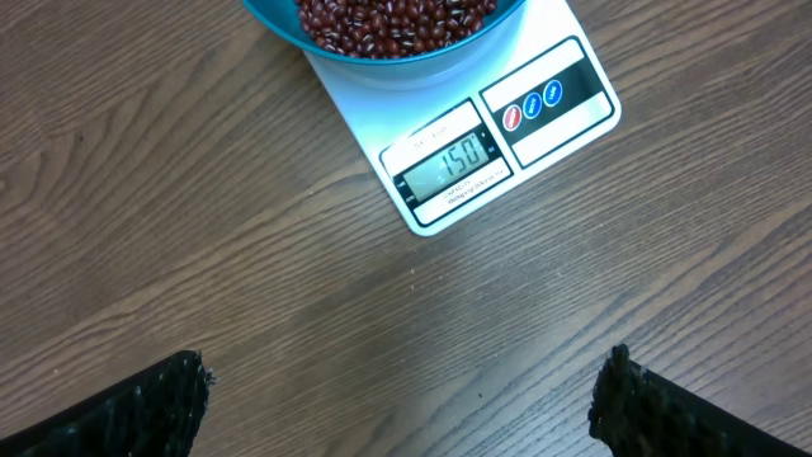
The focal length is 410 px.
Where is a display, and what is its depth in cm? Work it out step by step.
Location: (452, 164)
Opposite edges: (410, 188), (482, 146)
Size in pixels = √((482 − 410)² + (188 − 146)²) = 83 px
Real size ≈ 5.2 cm
Depth = focal length × real size ÷ size in pixels = 410 × 5.2 ÷ 83 = 25.7 cm
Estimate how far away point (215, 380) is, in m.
0.29
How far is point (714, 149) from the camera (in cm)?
26.5
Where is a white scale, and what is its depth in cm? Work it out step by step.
Location: (461, 128)
Opposite edges: (363, 149), (578, 23)
Size in pixels = √((578 − 363)² + (149 − 23)²) = 249 px
Real size ≈ 15.2 cm
Depth = focal length × real size ÷ size in pixels = 410 × 15.2 ÷ 249 = 25.0 cm
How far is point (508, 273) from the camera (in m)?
0.28
